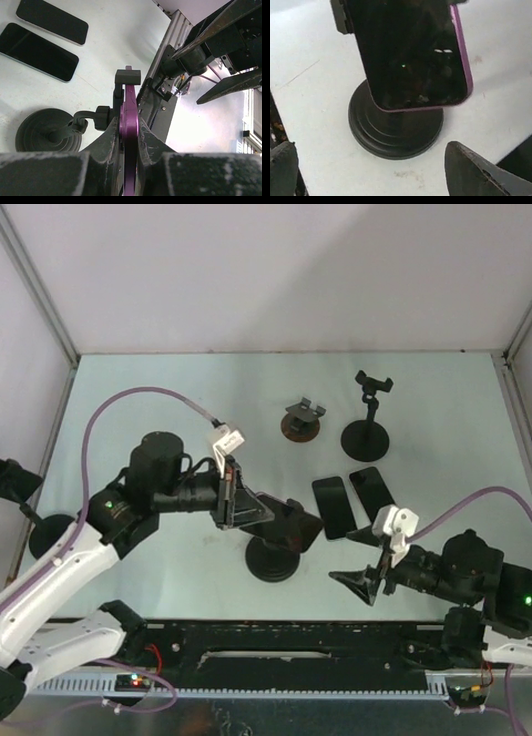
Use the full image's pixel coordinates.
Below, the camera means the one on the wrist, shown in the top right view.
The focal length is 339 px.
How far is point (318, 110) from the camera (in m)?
0.414
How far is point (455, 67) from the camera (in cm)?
19.2
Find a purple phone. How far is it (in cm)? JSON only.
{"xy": [404, 20], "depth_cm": 19.6}
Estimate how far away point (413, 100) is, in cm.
21.4
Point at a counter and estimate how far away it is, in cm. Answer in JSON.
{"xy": [522, 12], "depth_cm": 49.3}
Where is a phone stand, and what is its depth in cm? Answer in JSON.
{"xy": [395, 128], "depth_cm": 38.5}
